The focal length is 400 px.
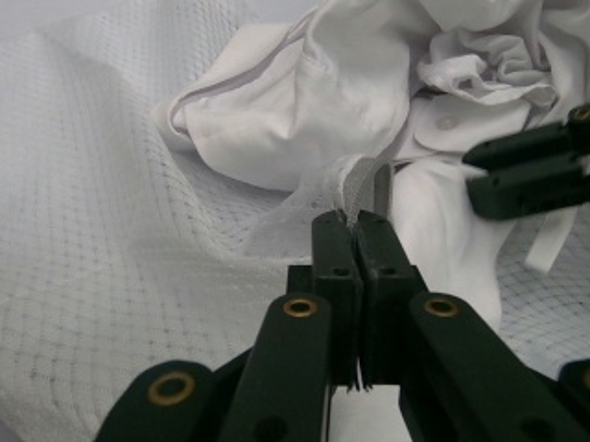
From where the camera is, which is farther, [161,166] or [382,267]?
[161,166]

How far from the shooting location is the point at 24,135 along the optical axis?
21.9cm

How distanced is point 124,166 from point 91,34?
5.50 inches

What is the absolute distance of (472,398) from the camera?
0.163 feet

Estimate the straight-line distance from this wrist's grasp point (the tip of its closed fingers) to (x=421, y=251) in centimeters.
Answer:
4.5

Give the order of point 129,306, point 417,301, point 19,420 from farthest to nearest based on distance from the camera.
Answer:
point 129,306 → point 19,420 → point 417,301

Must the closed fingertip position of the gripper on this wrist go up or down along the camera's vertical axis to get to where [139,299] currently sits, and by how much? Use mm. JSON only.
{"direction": "down", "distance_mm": 25}

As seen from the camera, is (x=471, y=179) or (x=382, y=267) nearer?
(x=382, y=267)

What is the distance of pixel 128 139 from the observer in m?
0.213

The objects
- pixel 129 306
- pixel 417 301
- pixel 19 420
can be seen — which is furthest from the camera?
pixel 129 306

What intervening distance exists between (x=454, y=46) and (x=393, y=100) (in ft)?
0.131

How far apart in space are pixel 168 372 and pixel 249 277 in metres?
0.106

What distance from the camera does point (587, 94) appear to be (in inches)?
6.94

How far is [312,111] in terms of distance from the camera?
0.583ft

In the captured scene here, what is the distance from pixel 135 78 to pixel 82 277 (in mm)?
145

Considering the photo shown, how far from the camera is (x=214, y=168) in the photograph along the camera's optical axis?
198mm

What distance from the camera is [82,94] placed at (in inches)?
9.60

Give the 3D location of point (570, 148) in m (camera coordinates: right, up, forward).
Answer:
(0.107, 0.028, 0.152)

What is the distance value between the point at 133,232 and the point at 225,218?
1.67 inches

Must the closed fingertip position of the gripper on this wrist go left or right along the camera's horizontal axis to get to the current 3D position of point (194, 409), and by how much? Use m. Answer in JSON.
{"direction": "left", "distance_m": 0.026}

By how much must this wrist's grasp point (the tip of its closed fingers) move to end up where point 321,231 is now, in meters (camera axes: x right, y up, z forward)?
(-0.006, 0.005, -0.012)

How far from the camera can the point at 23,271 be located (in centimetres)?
17.2

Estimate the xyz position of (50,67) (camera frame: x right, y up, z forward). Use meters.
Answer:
(-0.155, 0.098, 0.256)

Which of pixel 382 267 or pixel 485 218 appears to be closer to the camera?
pixel 382 267

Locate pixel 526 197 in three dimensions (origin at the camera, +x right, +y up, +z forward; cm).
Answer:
(8.9, 0.9, 15.1)

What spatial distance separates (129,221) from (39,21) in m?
0.198

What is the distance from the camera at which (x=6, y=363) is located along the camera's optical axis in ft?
0.491
